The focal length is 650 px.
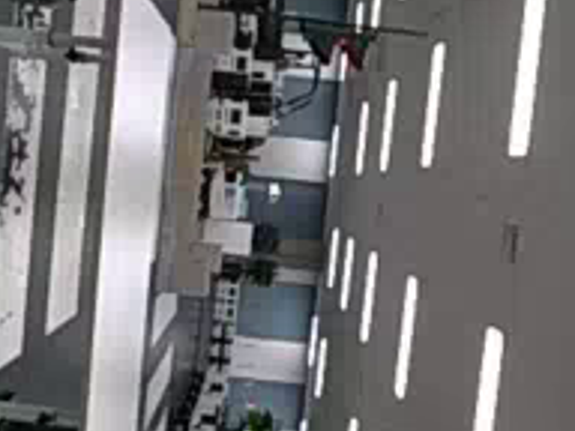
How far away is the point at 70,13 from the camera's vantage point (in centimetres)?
311.8

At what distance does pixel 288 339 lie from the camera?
12858 mm

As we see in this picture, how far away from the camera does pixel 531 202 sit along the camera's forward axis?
4195 mm

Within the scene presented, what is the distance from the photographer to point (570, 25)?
12.827 ft

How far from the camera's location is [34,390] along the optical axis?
3.18 m

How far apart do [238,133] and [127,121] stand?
332.43 inches

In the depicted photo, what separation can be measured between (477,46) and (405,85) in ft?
8.31

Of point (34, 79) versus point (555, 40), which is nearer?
point (34, 79)

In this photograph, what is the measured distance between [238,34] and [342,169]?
3700mm

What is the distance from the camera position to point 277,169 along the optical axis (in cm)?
1252.8

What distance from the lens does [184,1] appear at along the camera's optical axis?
632.2 centimetres

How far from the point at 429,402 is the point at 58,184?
4027 millimetres

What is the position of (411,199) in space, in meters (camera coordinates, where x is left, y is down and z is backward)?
(-1.383, -0.188, -7.468)

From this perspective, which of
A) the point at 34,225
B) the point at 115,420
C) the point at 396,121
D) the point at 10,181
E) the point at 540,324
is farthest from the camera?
the point at 396,121

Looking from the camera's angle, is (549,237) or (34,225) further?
(549,237)

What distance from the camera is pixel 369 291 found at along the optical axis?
906.7 centimetres

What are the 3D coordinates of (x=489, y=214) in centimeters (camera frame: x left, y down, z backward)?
(-148.4, -1.3, -494.0)

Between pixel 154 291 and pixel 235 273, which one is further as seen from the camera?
pixel 235 273

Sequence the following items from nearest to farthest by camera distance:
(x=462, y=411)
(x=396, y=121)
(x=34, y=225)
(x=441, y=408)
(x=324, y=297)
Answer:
(x=34, y=225), (x=462, y=411), (x=441, y=408), (x=396, y=121), (x=324, y=297)

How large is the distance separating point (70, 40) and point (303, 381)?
39.737 feet

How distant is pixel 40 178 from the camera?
293.1 centimetres

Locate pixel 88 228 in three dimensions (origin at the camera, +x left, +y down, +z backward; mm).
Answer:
(1199, 80, -3818)

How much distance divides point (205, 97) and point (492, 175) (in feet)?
13.78
